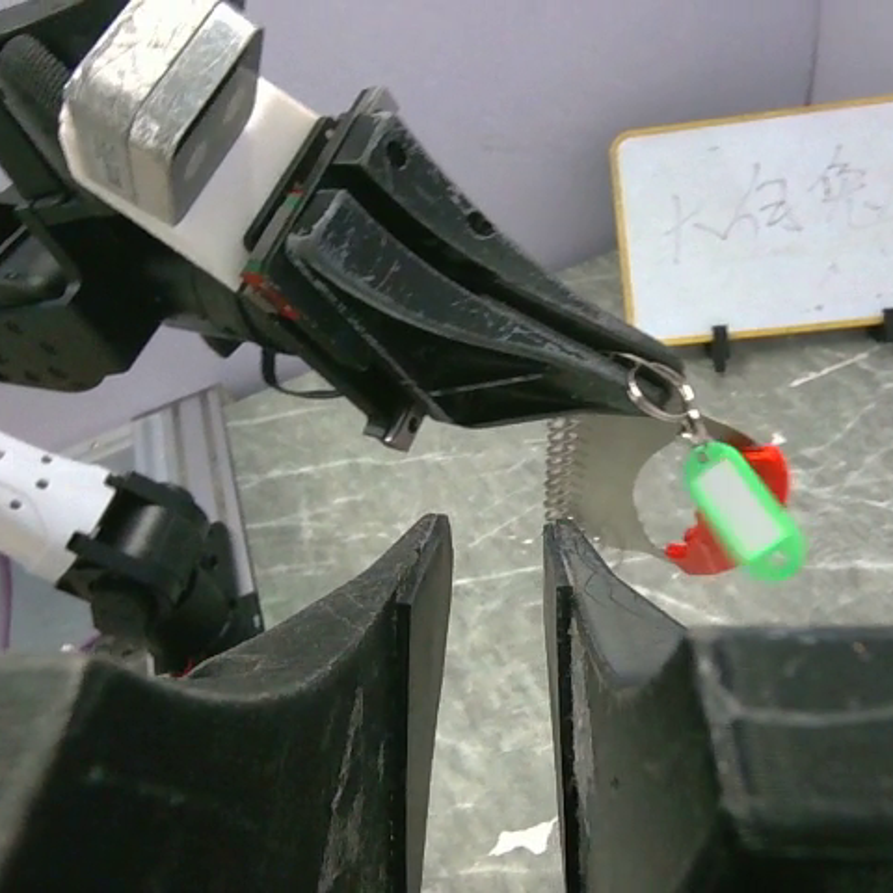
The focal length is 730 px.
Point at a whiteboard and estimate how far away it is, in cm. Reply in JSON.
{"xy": [806, 218], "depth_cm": 65.9}
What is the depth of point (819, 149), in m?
0.67
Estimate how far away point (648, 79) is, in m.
0.74
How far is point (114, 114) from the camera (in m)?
0.15
